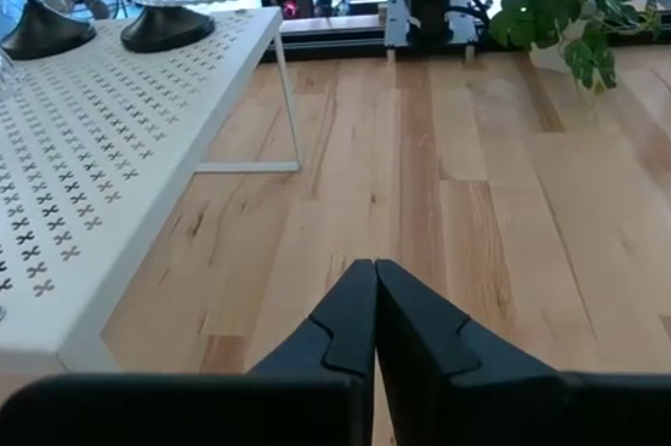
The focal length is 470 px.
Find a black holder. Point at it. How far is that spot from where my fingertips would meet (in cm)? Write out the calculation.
Where the fingertips would meet: at (376, 284), depth: about 11.0 cm
Black holder: at (166, 27), depth: about 32.9 cm
Forward = object depth - fingertip depth = 32.9 - 11.0 = 21.9 cm
Right of the fingertips: about -12.9 cm
Down from the fingertips: about -14.4 cm
Straight-line distance = sqrt(forward^2 + right^2 + down^2) = sqrt(21.9^2 + (-12.9)^2 + (-14.4)^2) = 29.2 cm
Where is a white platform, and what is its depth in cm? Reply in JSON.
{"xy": [26, 190], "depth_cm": 20.5}
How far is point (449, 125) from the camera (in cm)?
51.8
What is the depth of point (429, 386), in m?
0.07
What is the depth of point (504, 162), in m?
0.46
